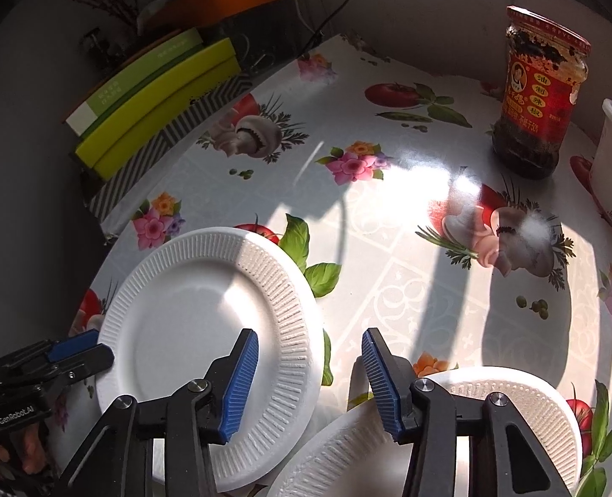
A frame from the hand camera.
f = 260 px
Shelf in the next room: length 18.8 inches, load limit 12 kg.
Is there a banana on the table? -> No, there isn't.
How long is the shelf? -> 18.8 inches
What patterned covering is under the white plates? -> Tablecloth
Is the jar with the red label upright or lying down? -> The jar is standing upright.
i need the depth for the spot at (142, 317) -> ~164mm.
